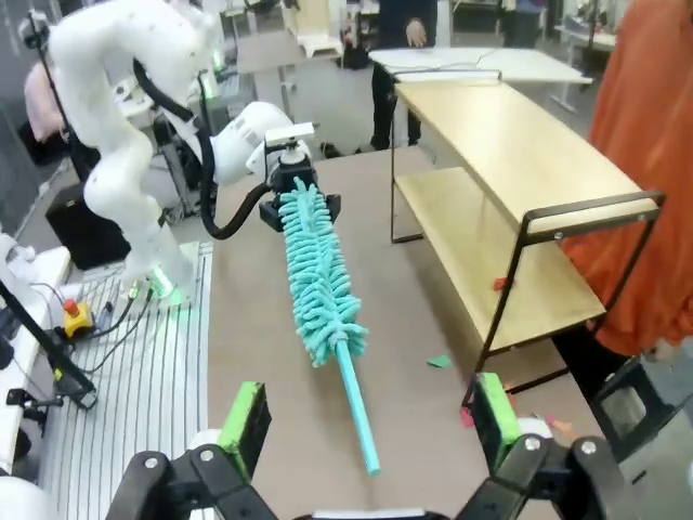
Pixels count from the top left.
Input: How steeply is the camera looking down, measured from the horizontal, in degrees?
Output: 44
